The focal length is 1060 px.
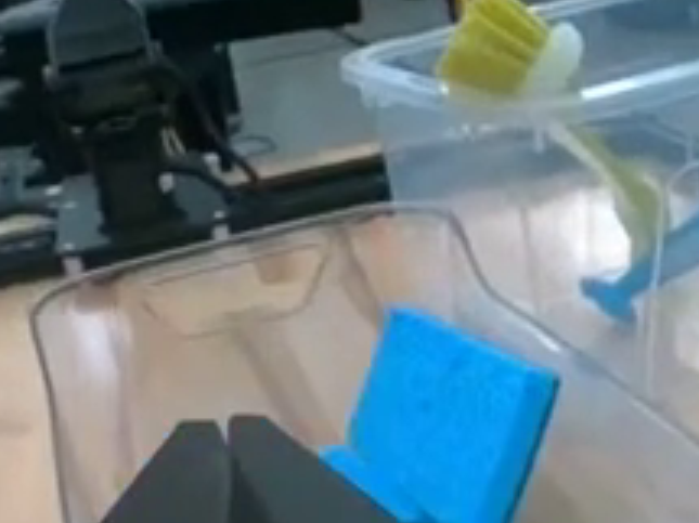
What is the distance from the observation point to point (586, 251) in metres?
0.451

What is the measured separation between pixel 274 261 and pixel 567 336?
267 mm

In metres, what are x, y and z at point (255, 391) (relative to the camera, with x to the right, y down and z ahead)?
(-0.049, 0.066, 0.533)

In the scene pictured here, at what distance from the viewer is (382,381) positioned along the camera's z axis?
434 mm

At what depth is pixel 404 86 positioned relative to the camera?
0.455 meters

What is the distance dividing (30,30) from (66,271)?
474 millimetres

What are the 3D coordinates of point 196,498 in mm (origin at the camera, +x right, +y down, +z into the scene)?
(-12, 19, 82)

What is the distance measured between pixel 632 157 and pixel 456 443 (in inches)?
5.40

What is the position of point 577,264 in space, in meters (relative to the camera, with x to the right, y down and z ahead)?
(0.089, 0.002, 0.453)

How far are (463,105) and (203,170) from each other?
1.265ft

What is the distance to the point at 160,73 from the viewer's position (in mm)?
711

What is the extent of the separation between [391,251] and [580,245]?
253 millimetres

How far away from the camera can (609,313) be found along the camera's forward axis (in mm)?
468

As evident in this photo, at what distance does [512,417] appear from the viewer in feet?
1.165

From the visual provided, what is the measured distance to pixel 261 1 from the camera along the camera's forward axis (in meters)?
1.047

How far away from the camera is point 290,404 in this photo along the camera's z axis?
517mm

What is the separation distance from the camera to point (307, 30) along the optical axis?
1.070 m

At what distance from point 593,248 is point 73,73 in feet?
1.285
